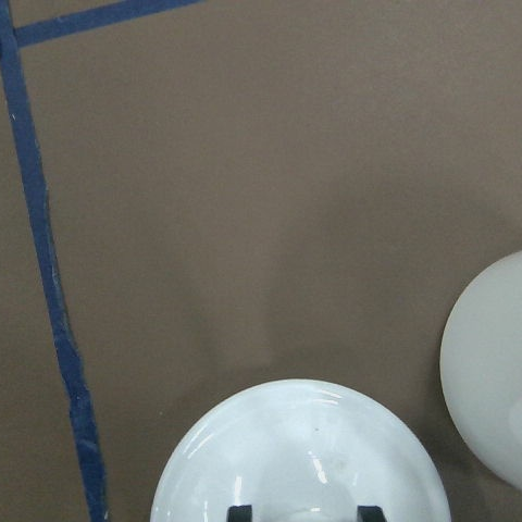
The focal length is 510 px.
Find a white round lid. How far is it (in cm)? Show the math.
Position in the image: (297, 450)
Edges: (174, 450), (425, 450)
Apparent size = 425 - 174 = 251 px
True size ~ 9.5 cm
Depth = focal length * true size / apparent size = 510 * 9.5 / 251 = 19.3 cm
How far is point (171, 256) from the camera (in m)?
0.213
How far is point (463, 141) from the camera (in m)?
0.220
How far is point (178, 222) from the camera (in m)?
0.215
